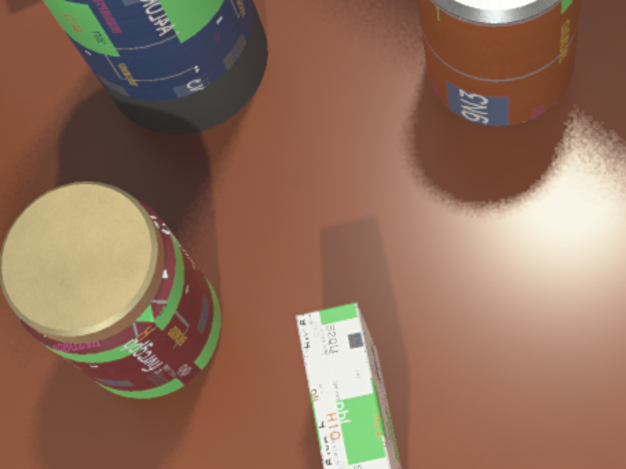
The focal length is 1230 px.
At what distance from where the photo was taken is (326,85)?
2.070 feet

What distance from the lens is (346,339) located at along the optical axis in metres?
0.499

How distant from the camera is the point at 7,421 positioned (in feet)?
1.955

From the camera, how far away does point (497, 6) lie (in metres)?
0.508

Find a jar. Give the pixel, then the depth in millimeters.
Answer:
(109,289), 492 millimeters

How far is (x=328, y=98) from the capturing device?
0.628 meters

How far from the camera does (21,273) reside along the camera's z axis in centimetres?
50.0

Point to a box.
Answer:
(351, 409)

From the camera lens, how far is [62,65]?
659 mm
